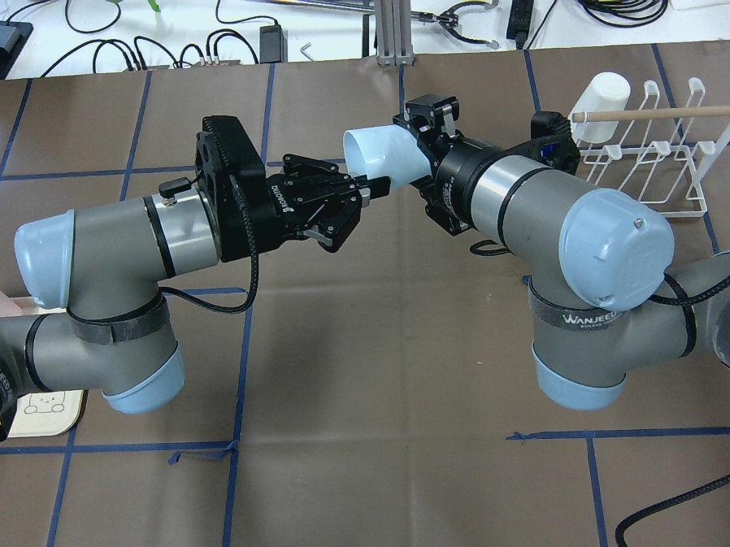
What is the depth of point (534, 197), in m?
0.422
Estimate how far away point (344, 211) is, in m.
0.540
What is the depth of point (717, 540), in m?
0.717
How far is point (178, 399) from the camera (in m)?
0.830
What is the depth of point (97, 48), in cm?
122.5
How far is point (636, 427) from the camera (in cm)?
77.4
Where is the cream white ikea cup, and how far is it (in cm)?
(607, 91), 81.7 cm
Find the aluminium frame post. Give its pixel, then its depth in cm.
(395, 49), 103.6 cm
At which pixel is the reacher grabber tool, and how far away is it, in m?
(447, 16), 1.216 m
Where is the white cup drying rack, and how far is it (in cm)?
(691, 172), 92.6 cm
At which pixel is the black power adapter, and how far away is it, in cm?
(519, 16), 119.1 cm
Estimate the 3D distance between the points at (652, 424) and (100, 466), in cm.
76.8
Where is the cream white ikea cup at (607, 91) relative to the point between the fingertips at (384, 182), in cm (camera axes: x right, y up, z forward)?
31.7, 17.4, 22.3
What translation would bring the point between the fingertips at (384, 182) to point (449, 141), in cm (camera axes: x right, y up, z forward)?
6.1, 2.6, -6.6
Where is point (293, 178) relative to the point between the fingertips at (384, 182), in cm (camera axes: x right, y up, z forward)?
-8.8, -0.4, -4.0
